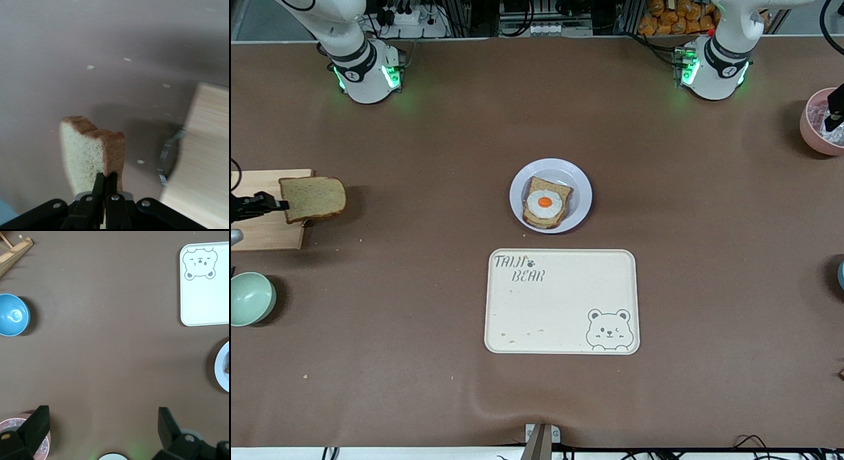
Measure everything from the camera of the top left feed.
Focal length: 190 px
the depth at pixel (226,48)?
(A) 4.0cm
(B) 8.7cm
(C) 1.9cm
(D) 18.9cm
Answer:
(D)
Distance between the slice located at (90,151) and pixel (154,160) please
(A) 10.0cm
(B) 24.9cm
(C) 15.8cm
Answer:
(C)
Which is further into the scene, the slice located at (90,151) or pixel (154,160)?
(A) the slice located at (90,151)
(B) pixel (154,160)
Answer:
(B)
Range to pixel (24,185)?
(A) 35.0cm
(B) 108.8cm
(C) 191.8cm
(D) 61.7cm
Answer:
(D)
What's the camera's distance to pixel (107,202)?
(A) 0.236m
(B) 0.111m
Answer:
(B)
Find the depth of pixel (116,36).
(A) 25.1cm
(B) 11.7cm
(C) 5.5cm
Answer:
(A)
